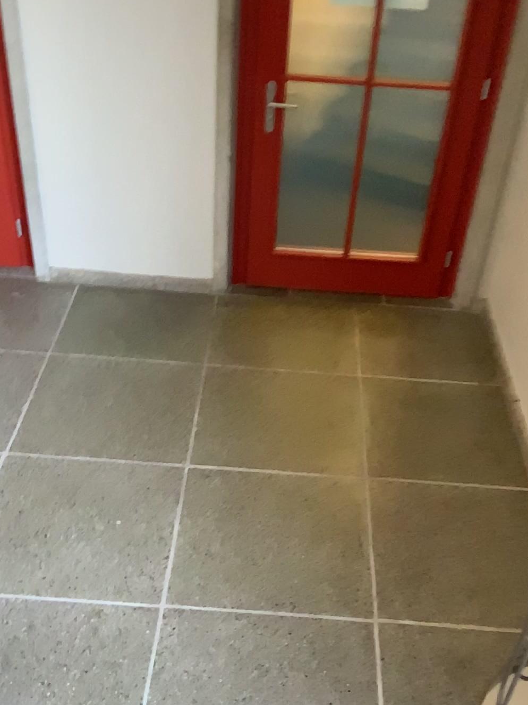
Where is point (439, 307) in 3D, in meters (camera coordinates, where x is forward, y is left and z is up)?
(4.43, -0.92, 0.24)

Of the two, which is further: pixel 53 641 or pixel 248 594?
pixel 248 594

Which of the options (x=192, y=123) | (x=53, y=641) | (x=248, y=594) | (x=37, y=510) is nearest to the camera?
(x=53, y=641)

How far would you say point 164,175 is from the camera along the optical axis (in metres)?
4.10

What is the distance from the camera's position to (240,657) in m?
2.68

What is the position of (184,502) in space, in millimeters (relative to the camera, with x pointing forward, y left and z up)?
(3209, 304, -574)

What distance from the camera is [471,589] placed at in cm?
293

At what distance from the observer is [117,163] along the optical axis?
4072mm

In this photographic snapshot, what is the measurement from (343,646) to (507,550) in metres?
0.77

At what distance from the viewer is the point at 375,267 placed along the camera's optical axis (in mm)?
4428

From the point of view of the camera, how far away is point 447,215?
13.7ft

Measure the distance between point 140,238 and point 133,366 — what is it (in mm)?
777

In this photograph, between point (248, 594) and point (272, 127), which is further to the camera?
point (272, 127)

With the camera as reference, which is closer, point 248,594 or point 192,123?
point 248,594

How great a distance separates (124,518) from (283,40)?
2166mm

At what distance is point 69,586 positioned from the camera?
2.86 m

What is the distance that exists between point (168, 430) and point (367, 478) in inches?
33.6

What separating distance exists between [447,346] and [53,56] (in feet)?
7.46

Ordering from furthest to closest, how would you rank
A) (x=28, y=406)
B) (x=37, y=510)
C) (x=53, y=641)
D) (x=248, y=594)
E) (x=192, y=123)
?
(x=192, y=123) > (x=28, y=406) > (x=37, y=510) > (x=248, y=594) > (x=53, y=641)

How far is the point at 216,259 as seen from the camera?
434 cm

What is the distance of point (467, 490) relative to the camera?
3328mm

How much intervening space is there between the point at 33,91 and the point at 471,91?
199 centimetres

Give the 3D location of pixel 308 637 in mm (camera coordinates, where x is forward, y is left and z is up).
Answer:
(2751, -145, -941)
